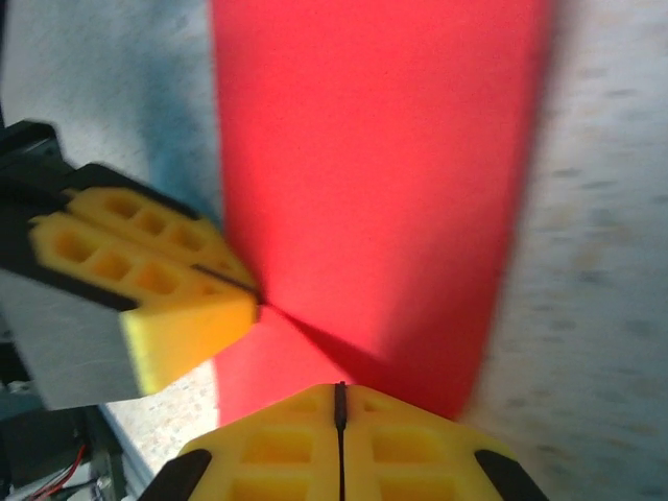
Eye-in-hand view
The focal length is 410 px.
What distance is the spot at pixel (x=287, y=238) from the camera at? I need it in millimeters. 119 mm.
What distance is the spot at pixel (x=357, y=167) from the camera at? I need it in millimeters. 96 mm.
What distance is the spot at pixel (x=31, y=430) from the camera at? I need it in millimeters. 355 mm.
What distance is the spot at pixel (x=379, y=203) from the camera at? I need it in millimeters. 93 mm.
